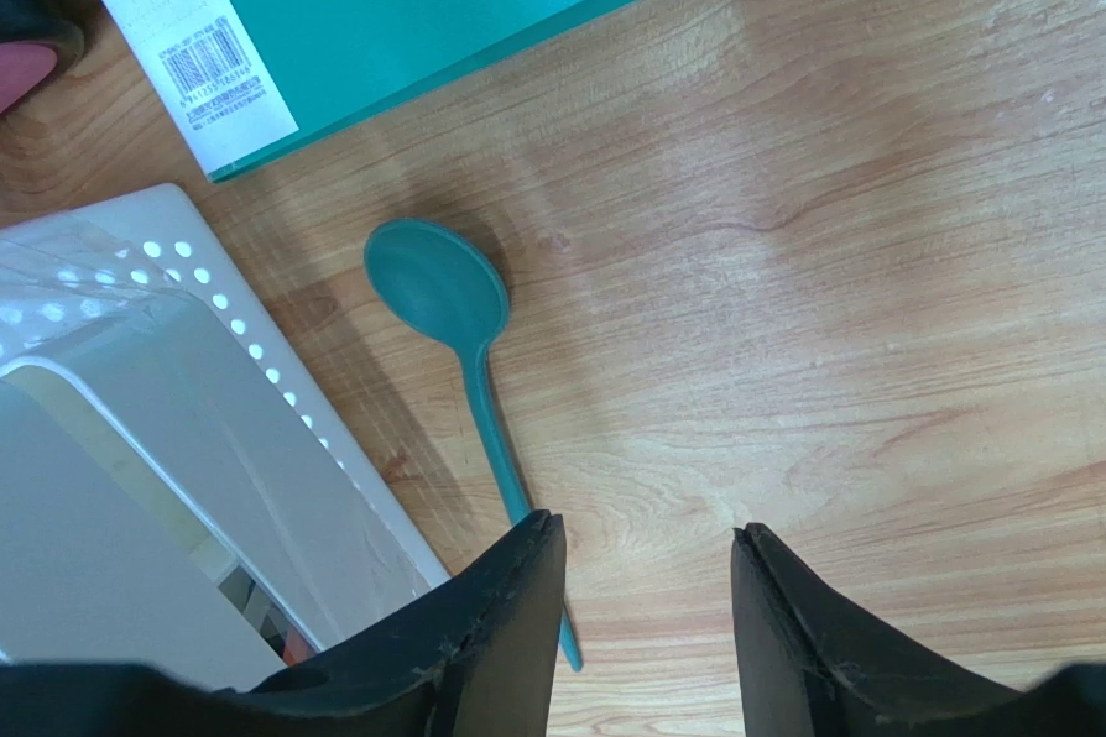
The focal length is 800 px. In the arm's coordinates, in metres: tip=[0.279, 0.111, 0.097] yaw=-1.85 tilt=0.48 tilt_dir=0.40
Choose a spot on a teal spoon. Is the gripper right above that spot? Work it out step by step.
Teal spoon: at (459, 328)
Going straight down, the gripper lands at: (745, 352)
Gap right in the image ~ -0.084 m
Gap up in the image ~ 0.001 m
Image right, in the arm's axes = (cos(yaw), sin(yaw)) = (cos(-1.85), sin(-1.85)) = (-0.276, -0.961)
Image up, in the arm's axes = (-sin(yaw), cos(yaw)) = (0.961, -0.276)
Move = gap right * image right + gap up * image up = -0.084 * (-0.276, -0.961) + 0.001 * (0.961, -0.276) = (0.024, 0.080) m
Target = tip + move = (0.279, 0.111) + (0.024, 0.080) = (0.303, 0.191) m
Length of the move = sqrt(0.024**2 + 0.080**2) = 0.084 m
Lined up (within 0.02 m)? 0.084 >= 0.02, so no
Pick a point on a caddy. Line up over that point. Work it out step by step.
Caddy: at (92, 421)
Going straight down, the gripper lands at: (745, 352)
Gap right in the image ~ -0.124 m
Gap up in the image ~ 0.008 m (measured in the arm's xy plane; from this camera angle, the point appears below the landing spot)
Image right, in the arm's axes = (cos(yaw), sin(yaw)) = (cos(-1.85), sin(-1.85)) = (-0.276, -0.961)
Image up, in the arm's axes = (-sin(yaw), cos(yaw)) = (0.961, -0.276)
Move = gap right * image right + gap up * image up = -0.124 * (-0.276, -0.961) + 0.008 * (0.961, -0.276) = (0.042, 0.117) m
Target = tip + move = (0.279, 0.111) + (0.042, 0.117) = (0.321, 0.228) m
Length of the move = sqrt(0.042**2 + 0.117**2) = 0.124 m
Lined up before moving (within 0.02 m)? 0.124 >= 0.02, so no
